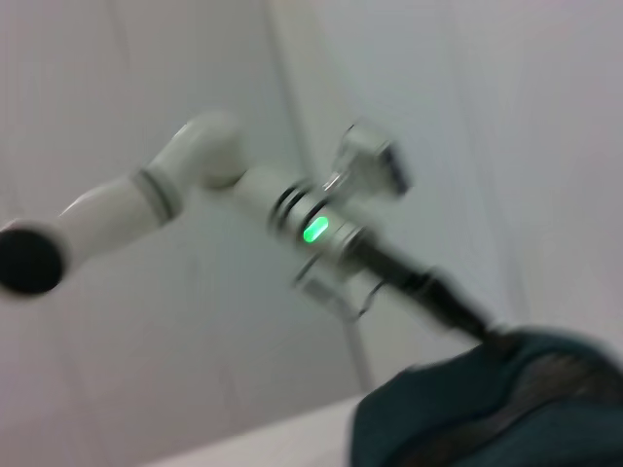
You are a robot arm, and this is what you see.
In the actual world, the spot at <57, 412> is how far from the spot at <187, 323>? 10.7 in
In the actual world, the spot at <168, 94> is how far from the spot at <13, 159>? 10.9 in
In the actual world, the spot at <199, 61> is how far from the spot at <277, 378>? 22.4 in
How much distance separates the camera from the spot at <277, 378>? 42.0 in
Depth to the spot at <168, 94>, please. 39.0 in
Tell me how far into the scene the spot at <13, 159> sits, measured from the camera. 38.6 in
Estimate depth: the spot at <81, 377>. 40.6 in
